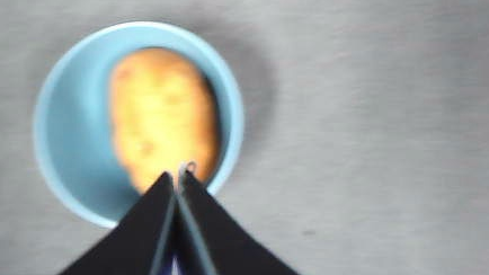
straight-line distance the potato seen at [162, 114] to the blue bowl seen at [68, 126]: 72 mm.
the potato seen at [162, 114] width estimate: 62 mm.
